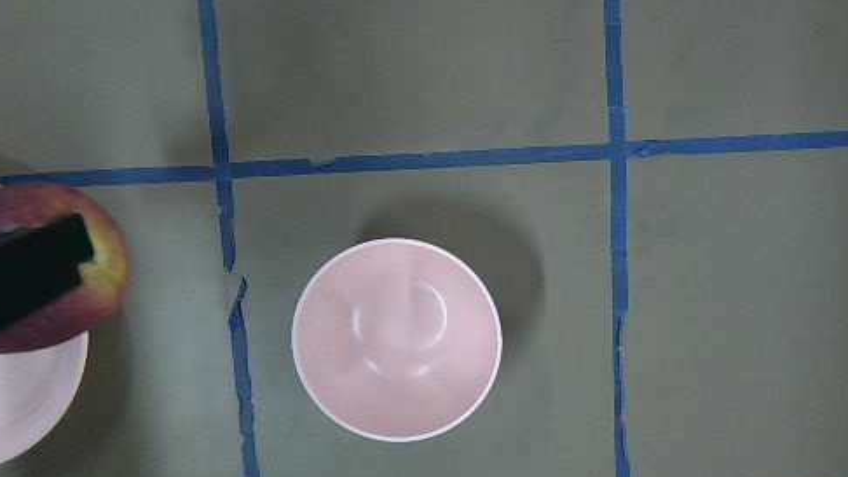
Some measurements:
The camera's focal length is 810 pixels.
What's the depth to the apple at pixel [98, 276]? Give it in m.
0.433 m

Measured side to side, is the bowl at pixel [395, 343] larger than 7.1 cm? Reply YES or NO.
YES

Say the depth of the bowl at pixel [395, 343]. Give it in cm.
51.2 cm

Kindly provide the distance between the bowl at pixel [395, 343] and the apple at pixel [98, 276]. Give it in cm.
17.4 cm

